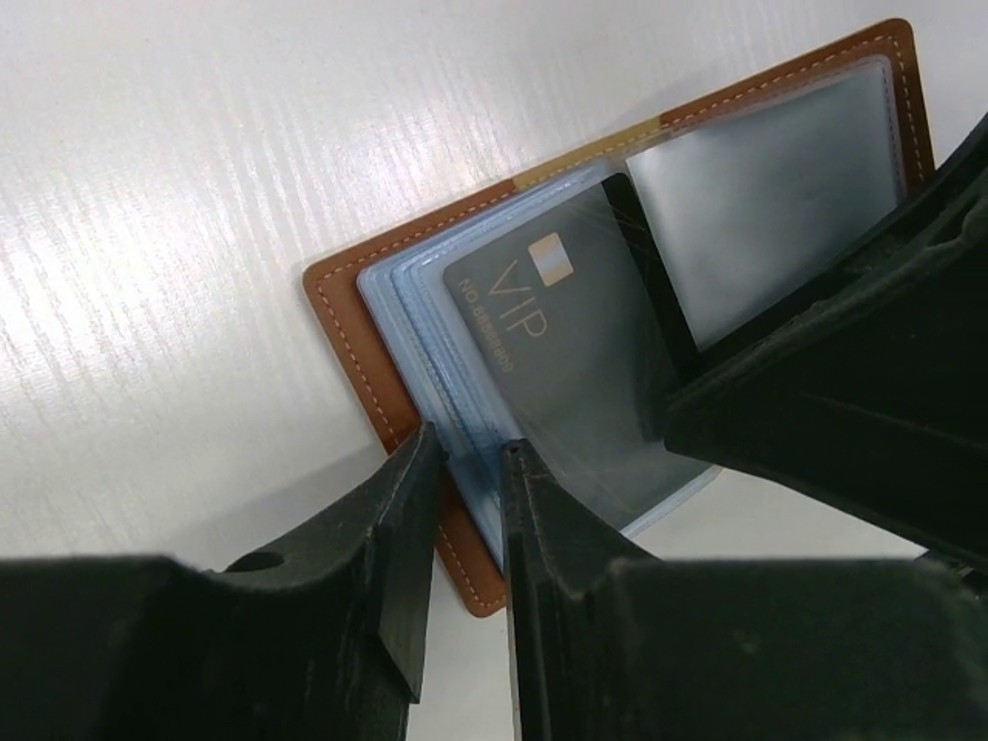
Once the picture is given a quarter turn to the left, is the wallet at <735, 269> positioned lower or higher than the silvery credit card at <558, 309>?
Higher
Which side edge of the image is the silvery credit card at <558, 309> not nearer to than the wallet at <735, 269>, right or left?
Right
